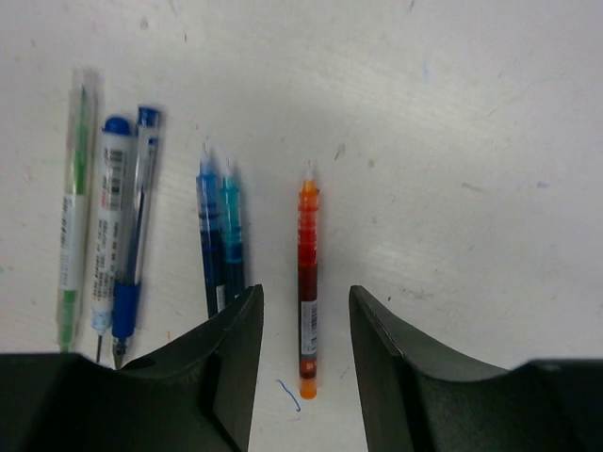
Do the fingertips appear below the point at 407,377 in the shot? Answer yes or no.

No.

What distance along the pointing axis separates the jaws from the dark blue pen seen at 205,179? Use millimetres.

39 millimetres.

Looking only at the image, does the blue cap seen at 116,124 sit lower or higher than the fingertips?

Higher.

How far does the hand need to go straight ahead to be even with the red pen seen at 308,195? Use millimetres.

36 millimetres.

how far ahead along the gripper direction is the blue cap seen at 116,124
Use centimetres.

5.1 centimetres.

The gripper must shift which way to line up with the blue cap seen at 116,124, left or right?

Left.

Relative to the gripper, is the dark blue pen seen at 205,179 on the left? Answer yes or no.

Yes.

